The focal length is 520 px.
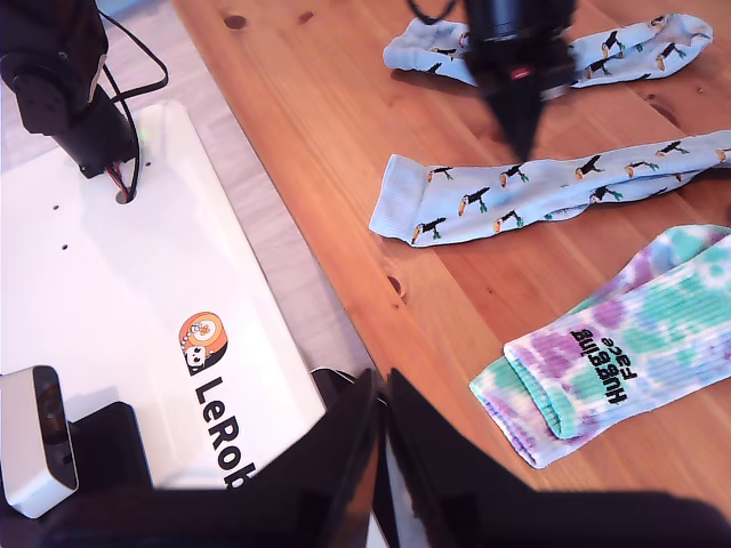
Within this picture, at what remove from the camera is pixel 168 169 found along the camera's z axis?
48.4 cm

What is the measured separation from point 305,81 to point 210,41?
0.143 meters

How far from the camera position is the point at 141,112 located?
52.8 centimetres

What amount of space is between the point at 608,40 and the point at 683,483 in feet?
1.189

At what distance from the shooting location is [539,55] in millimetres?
303

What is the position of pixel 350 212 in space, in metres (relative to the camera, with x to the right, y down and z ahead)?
(-0.020, -0.056, 0.447)

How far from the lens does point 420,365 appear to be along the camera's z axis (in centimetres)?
37.4

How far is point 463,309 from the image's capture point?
38.9cm

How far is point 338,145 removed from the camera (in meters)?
0.486

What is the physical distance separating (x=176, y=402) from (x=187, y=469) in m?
0.049

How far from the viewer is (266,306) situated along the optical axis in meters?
0.400

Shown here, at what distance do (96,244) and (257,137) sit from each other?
176 mm

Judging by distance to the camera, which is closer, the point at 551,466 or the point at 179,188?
the point at 551,466

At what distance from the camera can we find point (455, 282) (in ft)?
1.314

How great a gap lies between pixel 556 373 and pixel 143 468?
27.8 centimetres

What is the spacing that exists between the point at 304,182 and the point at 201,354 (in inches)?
7.12

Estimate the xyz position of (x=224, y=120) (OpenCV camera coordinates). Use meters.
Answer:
(-0.457, -0.480, 1.587)

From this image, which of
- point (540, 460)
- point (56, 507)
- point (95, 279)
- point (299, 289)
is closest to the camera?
point (56, 507)

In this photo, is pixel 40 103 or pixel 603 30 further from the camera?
pixel 603 30

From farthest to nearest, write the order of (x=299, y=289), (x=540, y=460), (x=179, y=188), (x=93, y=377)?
(x=299, y=289) > (x=179, y=188) > (x=93, y=377) > (x=540, y=460)

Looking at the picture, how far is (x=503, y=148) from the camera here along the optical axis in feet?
1.489

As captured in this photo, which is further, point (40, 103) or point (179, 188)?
point (179, 188)

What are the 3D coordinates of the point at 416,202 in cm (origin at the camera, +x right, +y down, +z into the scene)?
(3.6, -6.2, 43.1)
